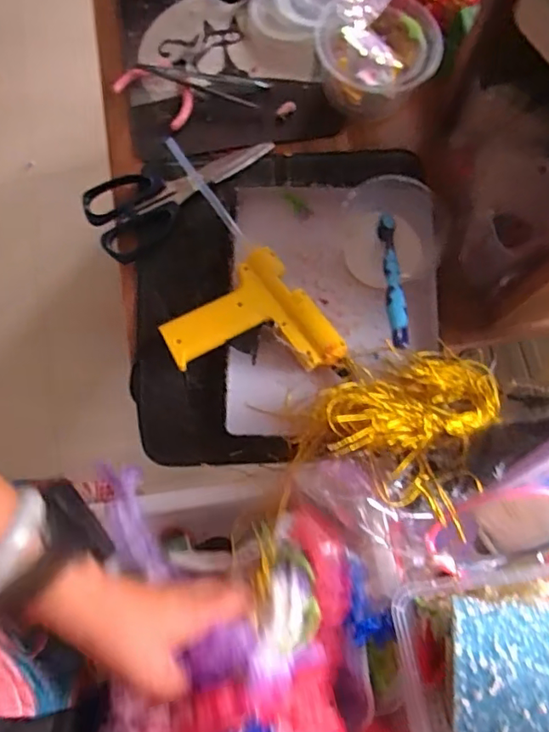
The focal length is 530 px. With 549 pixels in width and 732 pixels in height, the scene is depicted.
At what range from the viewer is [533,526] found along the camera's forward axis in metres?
0.468

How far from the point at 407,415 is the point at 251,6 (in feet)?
1.486

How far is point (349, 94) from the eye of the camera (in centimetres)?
50.3

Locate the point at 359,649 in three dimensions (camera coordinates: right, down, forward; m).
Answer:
(0.062, 0.207, 0.390)

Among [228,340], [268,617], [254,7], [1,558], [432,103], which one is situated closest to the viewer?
[1,558]

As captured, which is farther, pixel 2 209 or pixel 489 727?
pixel 2 209

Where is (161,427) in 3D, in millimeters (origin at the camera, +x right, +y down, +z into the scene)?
(-99, 54, 472)

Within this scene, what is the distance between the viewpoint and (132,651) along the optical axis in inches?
13.14

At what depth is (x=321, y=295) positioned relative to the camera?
493mm

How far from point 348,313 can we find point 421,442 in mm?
148

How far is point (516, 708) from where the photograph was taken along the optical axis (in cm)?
32.8

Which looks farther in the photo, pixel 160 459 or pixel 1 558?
pixel 160 459

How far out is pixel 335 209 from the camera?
505 mm

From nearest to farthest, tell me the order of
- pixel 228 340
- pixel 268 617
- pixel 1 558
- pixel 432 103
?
pixel 1 558
pixel 268 617
pixel 228 340
pixel 432 103

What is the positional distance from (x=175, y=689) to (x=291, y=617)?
89 mm

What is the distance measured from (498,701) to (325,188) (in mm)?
421

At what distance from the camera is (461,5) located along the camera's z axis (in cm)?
51.8

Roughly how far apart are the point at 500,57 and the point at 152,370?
38.5 cm

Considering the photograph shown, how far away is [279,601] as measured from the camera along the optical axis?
0.384 meters

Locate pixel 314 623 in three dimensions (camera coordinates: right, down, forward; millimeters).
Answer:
(29, 183, 380)

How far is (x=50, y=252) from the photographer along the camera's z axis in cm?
138.3

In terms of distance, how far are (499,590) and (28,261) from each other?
1.337m

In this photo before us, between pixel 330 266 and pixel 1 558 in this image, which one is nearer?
pixel 1 558
